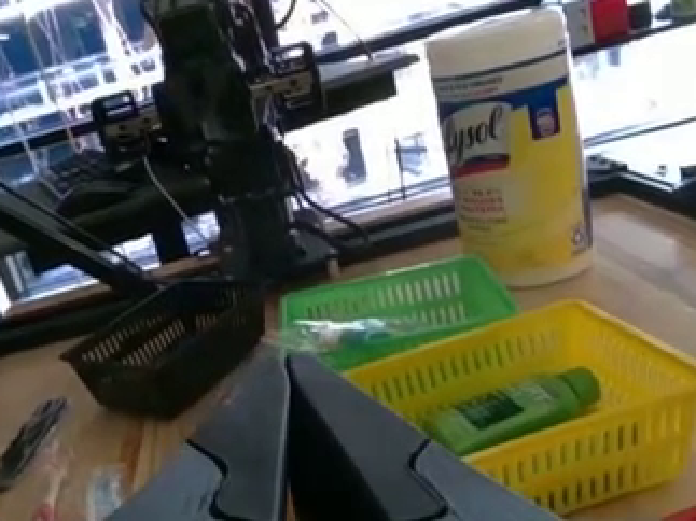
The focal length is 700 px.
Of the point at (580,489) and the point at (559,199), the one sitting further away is the point at (559,199).
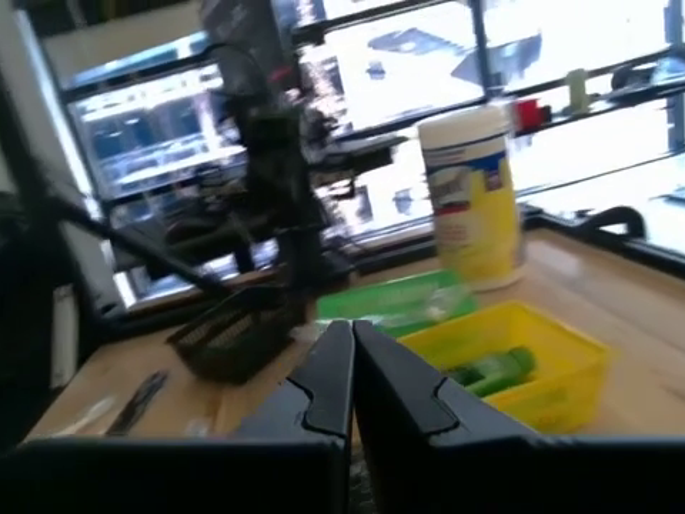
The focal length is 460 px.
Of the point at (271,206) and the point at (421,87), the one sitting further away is the point at (421,87).
